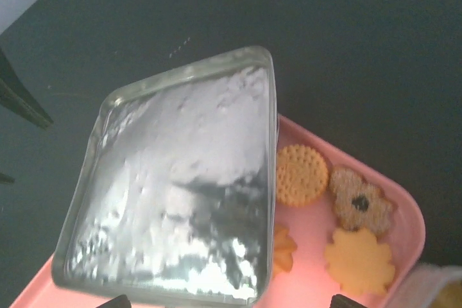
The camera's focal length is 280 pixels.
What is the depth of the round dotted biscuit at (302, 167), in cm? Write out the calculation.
True span ≈ 4.6 cm
Edge pixels: (302, 145), (302, 205)
Span in the image = 205 − 145 = 60 px
Depth = focal length × true span ÷ span in the image = 280 × 4.6 ÷ 60 = 21.5 cm
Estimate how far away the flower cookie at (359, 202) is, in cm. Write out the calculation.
True span ≈ 3.5 cm
Edge pixels: (355, 229), (364, 180)
Span in the image = √((364 − 355)² + (229 − 180)²) = 50 px
Depth = focal length × true span ÷ span in the image = 280 × 3.5 ÷ 50 = 19.6 cm
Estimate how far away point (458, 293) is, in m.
0.150
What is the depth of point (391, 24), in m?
0.243
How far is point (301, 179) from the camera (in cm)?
21.0
